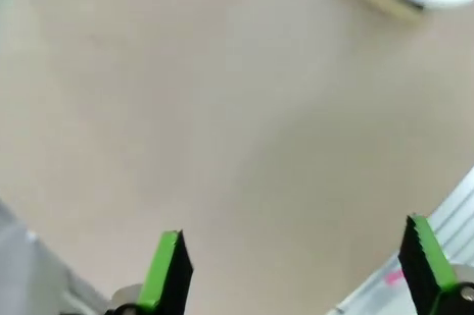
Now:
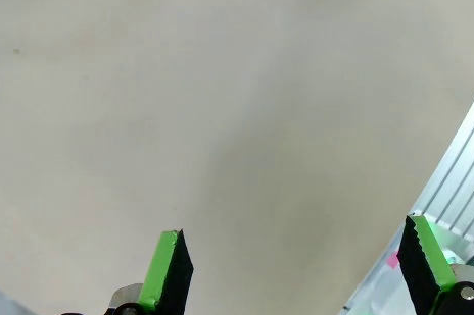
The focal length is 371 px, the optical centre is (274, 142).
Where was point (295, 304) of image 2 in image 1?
[295, 297]
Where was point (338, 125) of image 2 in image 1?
[358, 157]
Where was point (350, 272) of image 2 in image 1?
[346, 280]
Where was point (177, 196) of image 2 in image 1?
[214, 189]
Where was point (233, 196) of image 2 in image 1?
[260, 198]
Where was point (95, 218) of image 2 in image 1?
[141, 194]
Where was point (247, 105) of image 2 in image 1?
[285, 126]
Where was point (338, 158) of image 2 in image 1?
[353, 183]
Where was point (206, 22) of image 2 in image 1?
[262, 51]
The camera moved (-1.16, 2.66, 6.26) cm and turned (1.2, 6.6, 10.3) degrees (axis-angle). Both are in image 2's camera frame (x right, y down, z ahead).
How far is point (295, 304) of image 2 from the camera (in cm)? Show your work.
Match in image 1: (295, 297)
Lens distortion: too large to triangulate
Depth by eye ≈ 38.0 cm
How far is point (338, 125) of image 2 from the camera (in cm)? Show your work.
Match in image 1: (358, 157)
Lens distortion: small
Corrected for the turn = (358, 157) rotated by (-1.2, -6.6, -10.3) degrees = (316, 153)
Parallax in y = 153 - 125 = 28 px
Pixels from centre = 153 - 142 = 11 px
Depth = (focal length · move down - pixels from centre · move ahead) / parallax = (371 · 2.66 - 11 · 6.26) / 28 = (986.86 - 68.86) / 28 = 918 / 28 = 32.8 cm
